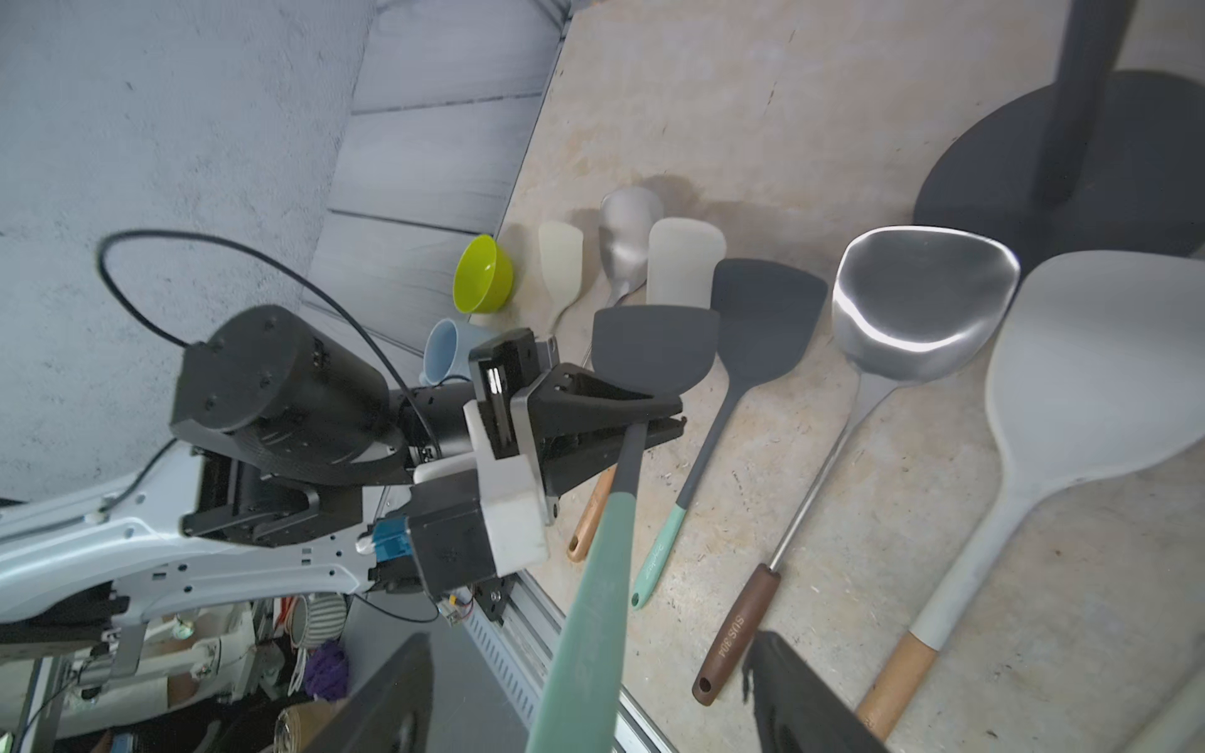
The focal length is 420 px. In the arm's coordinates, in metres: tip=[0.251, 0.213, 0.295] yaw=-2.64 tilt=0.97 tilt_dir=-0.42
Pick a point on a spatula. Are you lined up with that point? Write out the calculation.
Spatula: at (597, 581)
Spot straight below the gripper: (857, 559)
Gap right in the picture ≈ -0.019 m
Gap up in the picture ≈ 0.007 m (measured in the arm's xy plane; from this camera angle, the point appears below the landing spot)
Picture right, in the arm's axes = (cos(yaw), sin(yaw)) = (cos(-2.64), sin(-2.64)) = (-0.877, -0.481)
Picture up, in the arm's axes = (-sin(yaw), cos(yaw)) = (0.481, -0.877)
Move = gap right · picture right + gap up · picture up = -0.019 · (-0.877, -0.481) + 0.007 · (0.481, -0.877) = (0.020, 0.003) m
New position = tip + move = (0.251, 0.213) + (0.020, 0.003) = (0.271, 0.216) m
Length of the move = √(0.020² + 0.003²) = 0.02022 m
Lined up (within 0.02 m)? 0.02022 ≥ 0.02, so no
